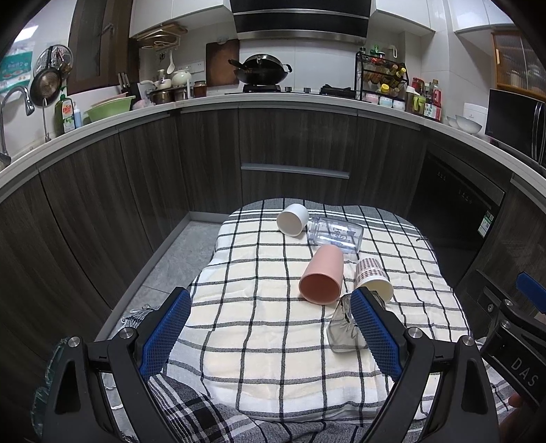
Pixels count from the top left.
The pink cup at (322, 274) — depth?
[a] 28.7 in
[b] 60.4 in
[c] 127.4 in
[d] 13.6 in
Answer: [d]
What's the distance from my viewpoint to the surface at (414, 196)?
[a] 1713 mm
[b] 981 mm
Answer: [b]
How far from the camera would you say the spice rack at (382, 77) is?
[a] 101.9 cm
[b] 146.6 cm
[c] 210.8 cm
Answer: [a]
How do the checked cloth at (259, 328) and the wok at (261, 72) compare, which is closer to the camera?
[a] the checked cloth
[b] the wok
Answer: [a]
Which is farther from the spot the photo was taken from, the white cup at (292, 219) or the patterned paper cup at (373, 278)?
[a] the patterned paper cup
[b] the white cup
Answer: [b]
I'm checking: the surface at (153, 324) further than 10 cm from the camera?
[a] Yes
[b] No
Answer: [b]
